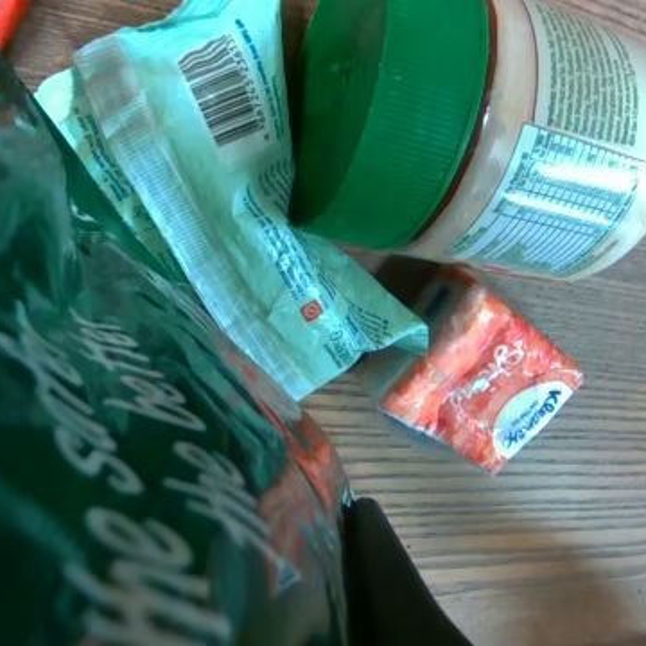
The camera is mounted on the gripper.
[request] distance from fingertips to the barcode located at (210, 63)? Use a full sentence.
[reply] The barcode located at (210, 63) is located 101 mm from the end effector's fingertips.
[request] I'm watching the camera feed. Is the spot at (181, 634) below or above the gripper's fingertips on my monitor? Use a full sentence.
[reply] The spot at (181, 634) appears below the gripper's fingertips in the image.
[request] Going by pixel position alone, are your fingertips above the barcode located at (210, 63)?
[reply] No.
